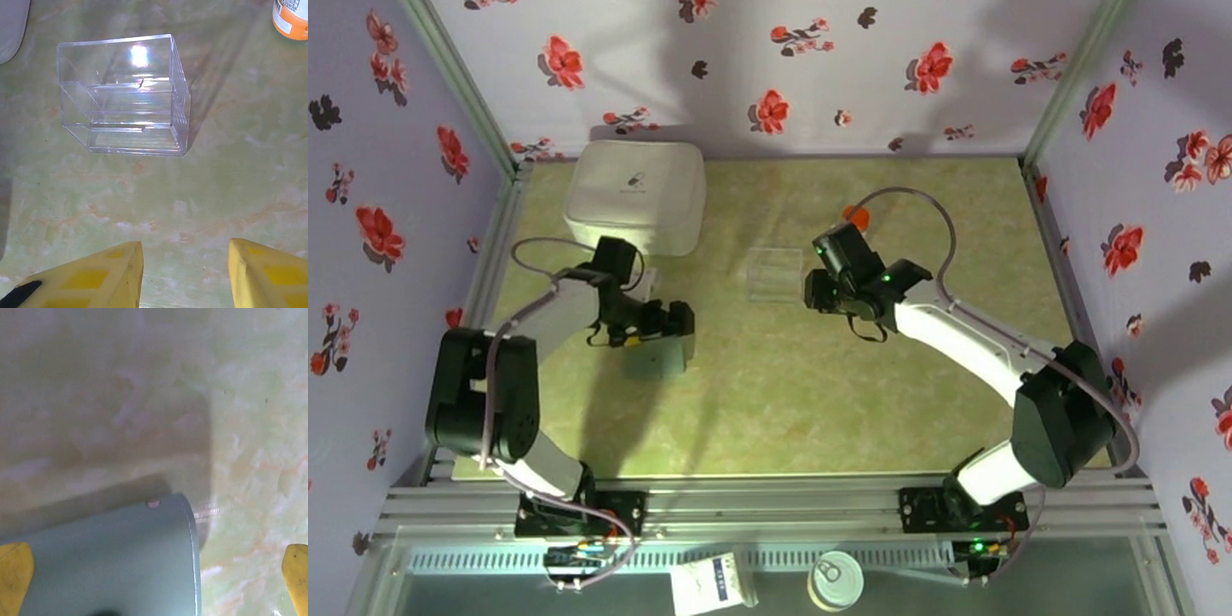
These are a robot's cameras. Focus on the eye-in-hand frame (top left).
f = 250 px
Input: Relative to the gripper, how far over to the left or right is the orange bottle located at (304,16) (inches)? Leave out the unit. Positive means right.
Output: +3.6
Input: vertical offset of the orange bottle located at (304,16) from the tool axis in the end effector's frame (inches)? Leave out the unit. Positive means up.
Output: +3.5
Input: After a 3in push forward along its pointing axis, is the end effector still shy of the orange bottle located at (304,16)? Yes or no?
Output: Yes.
